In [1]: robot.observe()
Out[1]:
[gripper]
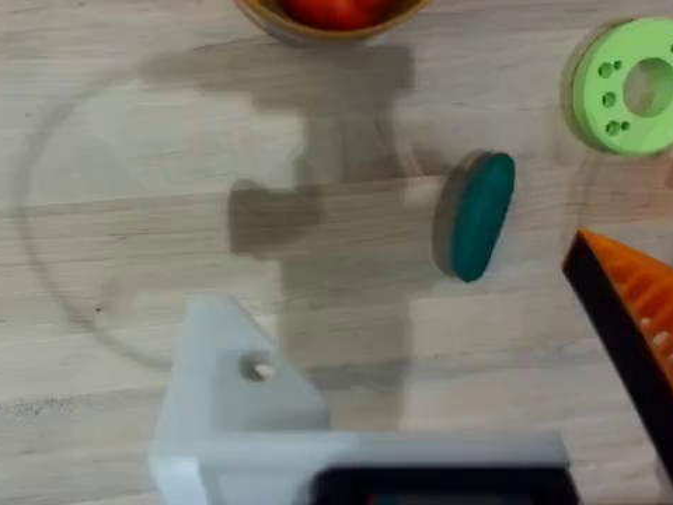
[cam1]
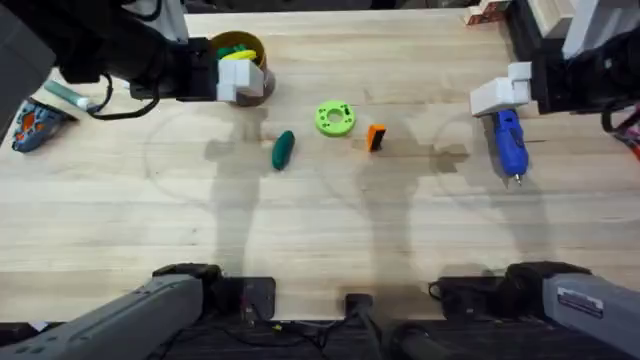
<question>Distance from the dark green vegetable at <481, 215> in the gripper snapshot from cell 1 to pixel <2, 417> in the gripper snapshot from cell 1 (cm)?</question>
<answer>~35.8 centimetres</answer>
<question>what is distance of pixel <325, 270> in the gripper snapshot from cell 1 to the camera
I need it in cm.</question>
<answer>~36.6 centimetres</answer>
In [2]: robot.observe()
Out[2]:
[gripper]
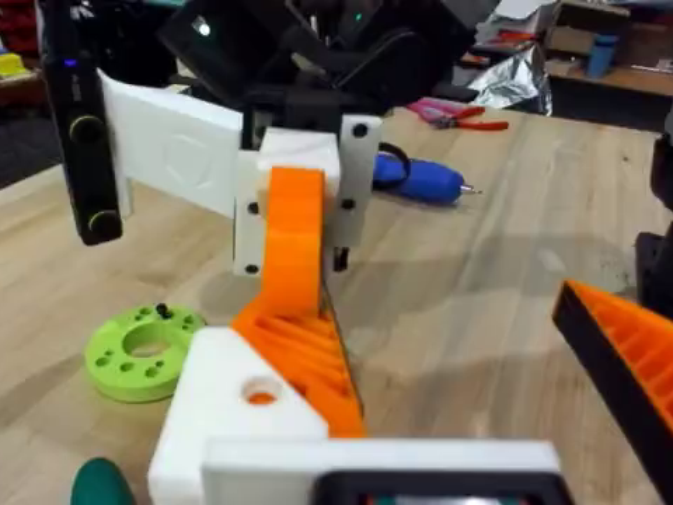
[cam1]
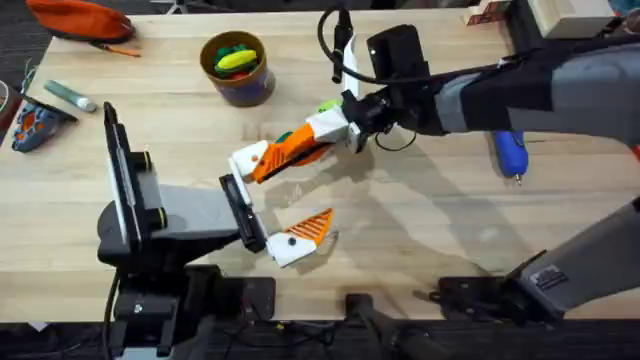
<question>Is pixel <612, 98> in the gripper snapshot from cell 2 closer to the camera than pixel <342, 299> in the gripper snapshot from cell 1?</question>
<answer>no</answer>
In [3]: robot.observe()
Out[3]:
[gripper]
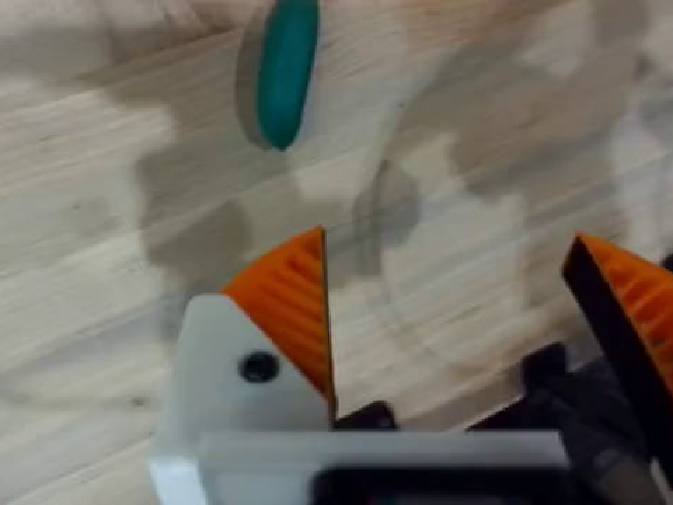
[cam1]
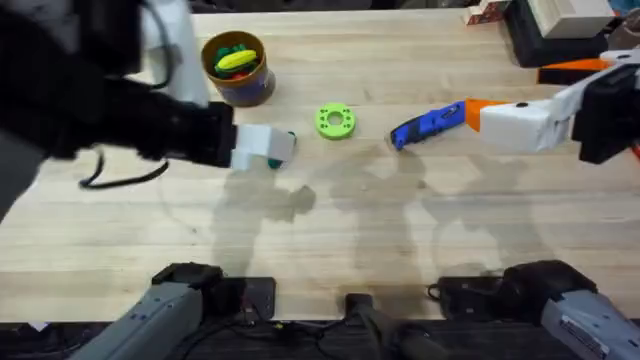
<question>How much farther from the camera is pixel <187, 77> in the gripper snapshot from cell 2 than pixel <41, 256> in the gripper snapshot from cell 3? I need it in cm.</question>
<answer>52.4 centimetres</answer>
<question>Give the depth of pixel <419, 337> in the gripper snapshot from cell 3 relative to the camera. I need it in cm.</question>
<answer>~39.0 centimetres</answer>
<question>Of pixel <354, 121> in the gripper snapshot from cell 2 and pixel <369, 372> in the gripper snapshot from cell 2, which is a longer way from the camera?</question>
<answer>pixel <369, 372> in the gripper snapshot from cell 2</answer>
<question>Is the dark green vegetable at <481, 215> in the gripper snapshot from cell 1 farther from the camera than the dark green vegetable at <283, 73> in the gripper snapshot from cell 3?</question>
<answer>yes</answer>
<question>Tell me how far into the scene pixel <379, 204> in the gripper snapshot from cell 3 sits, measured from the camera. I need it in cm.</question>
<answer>~36.5 centimetres</answer>
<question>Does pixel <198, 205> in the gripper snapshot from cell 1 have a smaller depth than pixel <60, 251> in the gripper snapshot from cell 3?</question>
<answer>no</answer>
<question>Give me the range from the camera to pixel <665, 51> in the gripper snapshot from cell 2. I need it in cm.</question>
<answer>~178.4 centimetres</answer>
